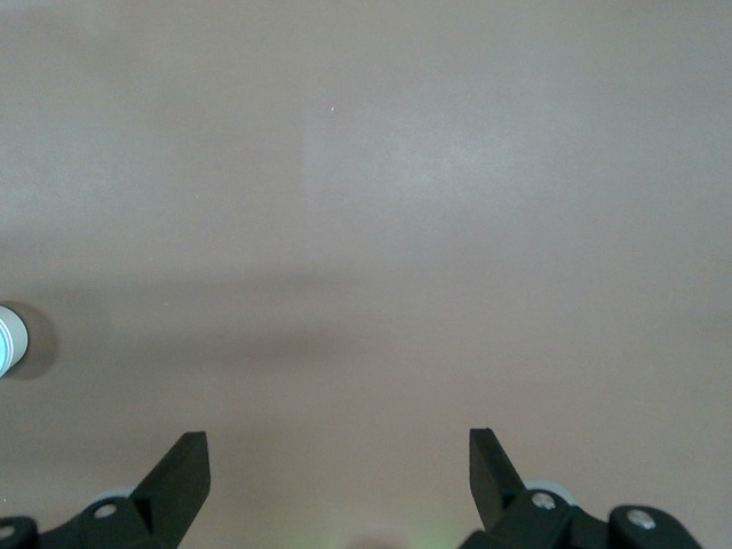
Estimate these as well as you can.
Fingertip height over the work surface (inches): 19.3
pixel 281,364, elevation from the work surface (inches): 0.0
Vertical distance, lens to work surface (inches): 25.4
